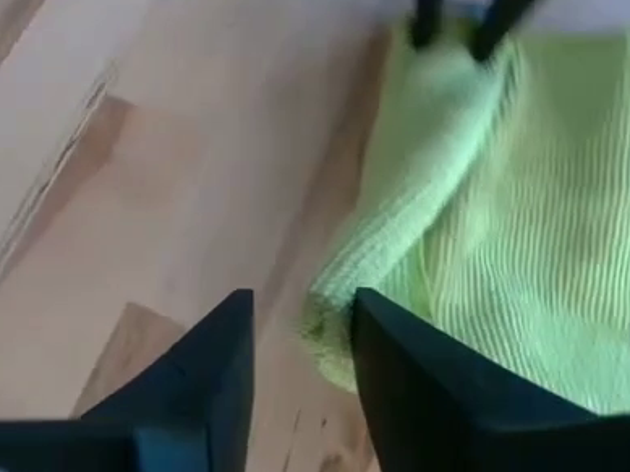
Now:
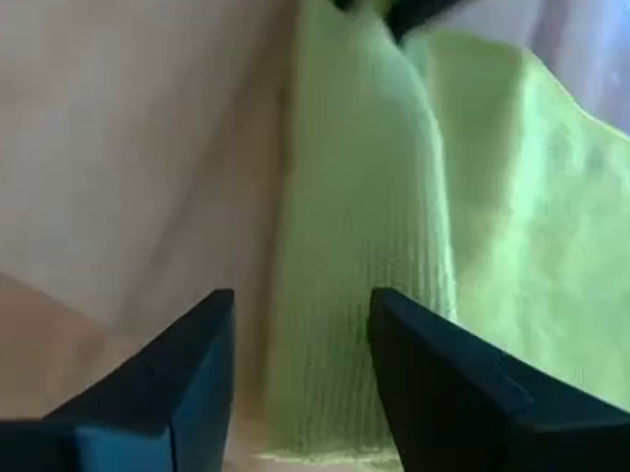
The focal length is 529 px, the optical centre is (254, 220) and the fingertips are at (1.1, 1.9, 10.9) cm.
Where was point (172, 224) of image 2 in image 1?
[278, 264]
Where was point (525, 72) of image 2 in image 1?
out of view
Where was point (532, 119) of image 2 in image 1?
out of view
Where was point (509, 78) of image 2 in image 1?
[622, 62]
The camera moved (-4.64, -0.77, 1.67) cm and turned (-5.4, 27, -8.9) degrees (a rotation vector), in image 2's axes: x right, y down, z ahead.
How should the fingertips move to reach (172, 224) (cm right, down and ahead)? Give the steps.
In image 1: (278, 264)
Lens distortion: small
Without the rotation = (278, 264) rotated by (5.4, -27, 8.9) degrees = (11, 198)
Parallax in x = 11 - 172 = -161 px
Pixels from centre = 11 - 254 = -243 px
Depth = (focal length * move right - pixels from centre * move ahead) / parallax = (529 * (-4.64) - (-243) * 1.67) / (-161) = (-2454.56 - (-405.81)) / (-161) = -2048.75 / (-161) = 12.7 cm
Right of the camera = (x - centre x) * depth / focal length = (172 - 254) * 12.7 / 529 = -2.0 cm
Down from the camera = (y - centre y) * depth / focal length = (224 - 220) * 12.7 / 529 = 0.1 cm
Offset = (right, down, depth) - fingertips = (-2.0, 0.1, 12.7) - (1.1, 1.9, 10.9) = (-3.1, -1.8, 1.8) cm
If I closed now, would that point be between the fingertips? no
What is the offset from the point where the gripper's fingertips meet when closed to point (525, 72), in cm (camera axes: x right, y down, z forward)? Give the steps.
In image 1: out of view, so can't triangulate
Estimated depth ≈ 18.6 cm
Right of the camera = (x - centre x) * depth / focal length = (525 - 254) * 18.6 / 529 = 9.5 cm
Down from the camera = (y - centre y) * depth / focal length = (72 - 220) * 18.6 / 529 = -5.2 cm
Offset = (right, down, depth) - fingertips = (9.5, -5.2, 18.6) - (1.1, 1.9, 10.9) = (8.4, -7.1, 7.7) cm
If I closed now, would that point be between the fingertips? no
